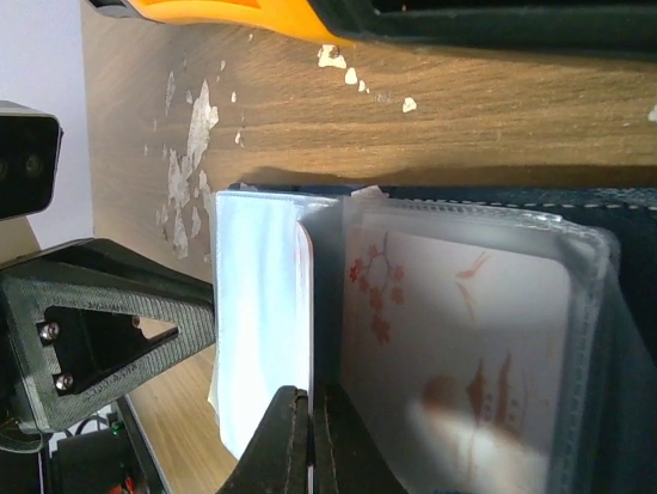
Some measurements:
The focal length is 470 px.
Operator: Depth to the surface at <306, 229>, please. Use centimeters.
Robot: 11.2 cm
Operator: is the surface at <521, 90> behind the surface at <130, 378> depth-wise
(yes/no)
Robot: No
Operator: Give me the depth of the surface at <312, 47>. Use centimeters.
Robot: 13.1 cm
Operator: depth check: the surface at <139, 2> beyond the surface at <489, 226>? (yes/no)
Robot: Yes
